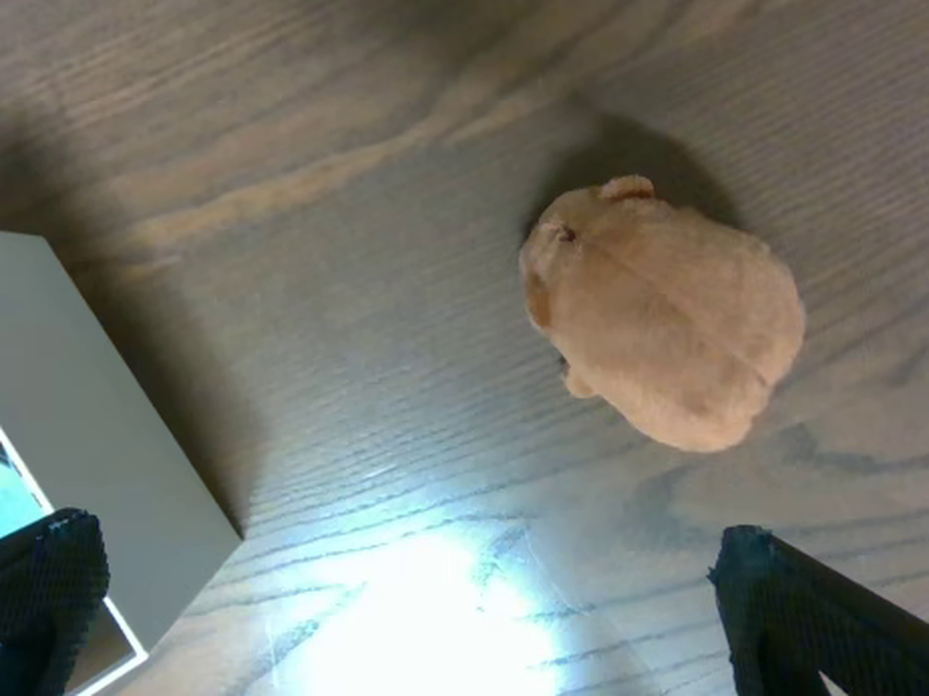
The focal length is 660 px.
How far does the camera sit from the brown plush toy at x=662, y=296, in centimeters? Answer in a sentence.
The estimated depth of the brown plush toy at x=662, y=296 from the camera is 22 cm.
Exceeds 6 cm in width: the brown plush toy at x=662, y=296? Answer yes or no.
yes
